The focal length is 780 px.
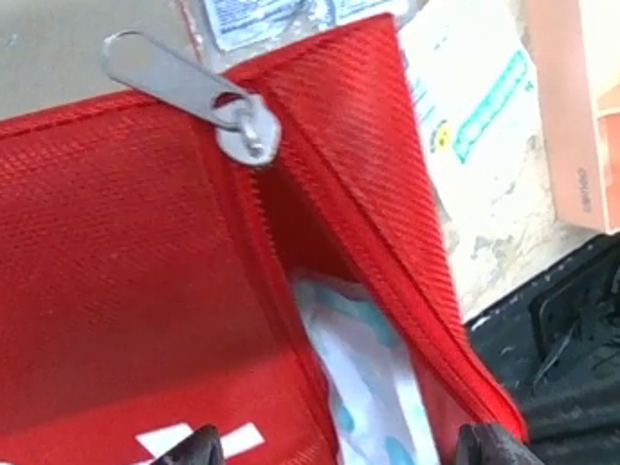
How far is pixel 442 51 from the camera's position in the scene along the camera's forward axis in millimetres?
410

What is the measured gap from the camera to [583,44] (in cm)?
43.7

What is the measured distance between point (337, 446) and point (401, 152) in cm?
8.8

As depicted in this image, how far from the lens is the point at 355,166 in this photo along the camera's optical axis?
0.127 metres

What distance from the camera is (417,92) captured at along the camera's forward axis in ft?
1.333

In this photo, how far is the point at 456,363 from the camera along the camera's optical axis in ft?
0.466

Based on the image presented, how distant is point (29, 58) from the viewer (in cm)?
31.9

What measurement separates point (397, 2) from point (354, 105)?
0.287m

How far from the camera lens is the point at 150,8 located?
1.117 feet

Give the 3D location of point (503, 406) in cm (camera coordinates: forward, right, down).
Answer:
(15.2, 3.9, 3.5)

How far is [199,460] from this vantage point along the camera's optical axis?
5.03 inches

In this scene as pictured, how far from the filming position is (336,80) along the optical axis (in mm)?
123

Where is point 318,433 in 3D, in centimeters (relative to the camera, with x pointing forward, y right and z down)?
(18.5, 0.2, 4.9)

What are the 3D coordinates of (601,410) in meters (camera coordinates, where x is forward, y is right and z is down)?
(0.160, 0.063, 0.038)

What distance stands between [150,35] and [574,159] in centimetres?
27.6
